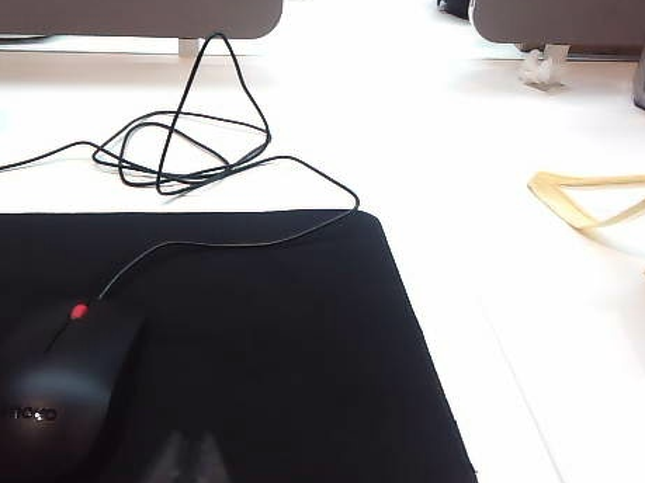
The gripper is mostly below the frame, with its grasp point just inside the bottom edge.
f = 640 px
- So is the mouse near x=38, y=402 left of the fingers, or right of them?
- With respect to the fingers, the mouse near x=38, y=402 is located on the left.
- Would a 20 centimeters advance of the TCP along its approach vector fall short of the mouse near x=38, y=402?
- no
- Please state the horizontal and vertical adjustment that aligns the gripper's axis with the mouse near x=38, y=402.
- The sideways and vertical offset from the gripper's axis to the mouse near x=38, y=402 is 7.6 centimeters left and 11.0 centimeters down.
